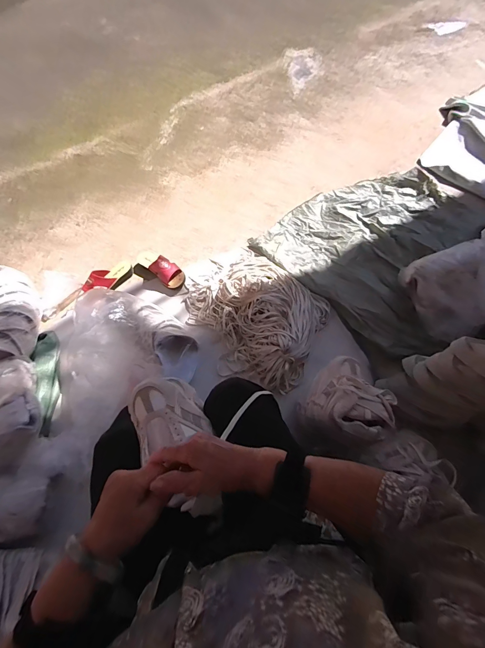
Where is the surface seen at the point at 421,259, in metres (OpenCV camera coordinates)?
(0.567, -0.203, 1.001)

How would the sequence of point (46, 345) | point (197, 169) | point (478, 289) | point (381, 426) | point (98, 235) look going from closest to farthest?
point (381, 426), point (478, 289), point (46, 345), point (98, 235), point (197, 169)

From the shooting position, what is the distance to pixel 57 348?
1081mm

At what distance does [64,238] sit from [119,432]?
3.532 ft

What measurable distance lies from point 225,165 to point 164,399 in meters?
1.306

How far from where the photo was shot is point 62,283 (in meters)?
1.164

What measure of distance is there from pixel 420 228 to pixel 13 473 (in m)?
1.524

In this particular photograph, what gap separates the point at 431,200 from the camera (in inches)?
49.99

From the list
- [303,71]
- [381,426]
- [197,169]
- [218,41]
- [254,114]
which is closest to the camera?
[381,426]

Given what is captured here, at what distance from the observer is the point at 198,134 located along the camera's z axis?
1.652m

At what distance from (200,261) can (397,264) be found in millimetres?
718

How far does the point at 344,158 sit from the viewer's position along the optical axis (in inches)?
57.09

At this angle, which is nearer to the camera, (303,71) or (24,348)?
(24,348)

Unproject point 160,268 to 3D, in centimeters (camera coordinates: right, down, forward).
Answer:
(-29.3, -19.8, 112.3)

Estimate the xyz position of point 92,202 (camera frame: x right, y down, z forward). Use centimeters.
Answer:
(-68.2, -55.3, 143.5)

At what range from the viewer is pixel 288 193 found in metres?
1.377

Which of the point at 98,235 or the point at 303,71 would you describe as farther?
the point at 303,71

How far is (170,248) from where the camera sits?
127.2 cm

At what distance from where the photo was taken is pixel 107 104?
1845mm

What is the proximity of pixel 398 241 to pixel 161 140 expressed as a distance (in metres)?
1.281

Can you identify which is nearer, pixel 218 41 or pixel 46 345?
pixel 46 345

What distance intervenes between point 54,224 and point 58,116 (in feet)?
2.913

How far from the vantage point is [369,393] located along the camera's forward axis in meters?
0.635
